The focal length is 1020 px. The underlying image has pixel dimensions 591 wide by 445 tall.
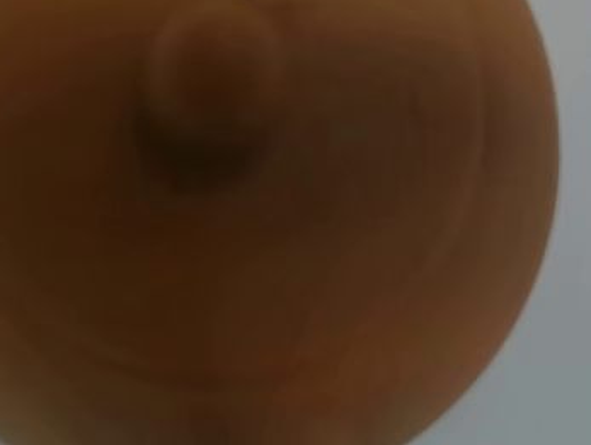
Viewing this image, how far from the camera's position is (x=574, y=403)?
0.333 metres

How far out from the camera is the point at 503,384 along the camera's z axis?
1.116 ft

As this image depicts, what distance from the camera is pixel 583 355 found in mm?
332

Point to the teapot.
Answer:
(198, 183)

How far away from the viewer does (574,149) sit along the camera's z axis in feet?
1.101

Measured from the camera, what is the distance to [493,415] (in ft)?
1.118

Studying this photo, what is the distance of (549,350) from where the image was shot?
33.5 cm
